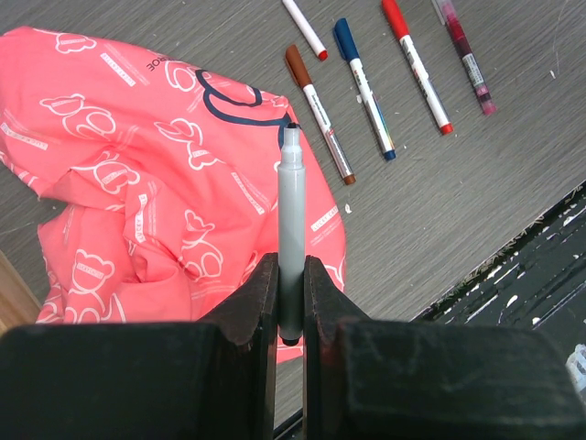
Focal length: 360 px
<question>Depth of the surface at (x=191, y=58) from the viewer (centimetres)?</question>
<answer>approximately 34 centimetres</answer>
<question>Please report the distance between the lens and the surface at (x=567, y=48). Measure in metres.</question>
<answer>approximately 0.34 metres</answer>
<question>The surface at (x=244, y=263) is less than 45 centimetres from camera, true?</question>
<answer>yes</answer>
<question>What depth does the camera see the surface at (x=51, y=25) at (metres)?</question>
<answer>approximately 0.35 metres</answer>
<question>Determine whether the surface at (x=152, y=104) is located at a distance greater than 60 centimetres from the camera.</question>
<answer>no</answer>
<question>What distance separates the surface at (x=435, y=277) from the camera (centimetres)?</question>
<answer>approximately 33 centimetres</answer>
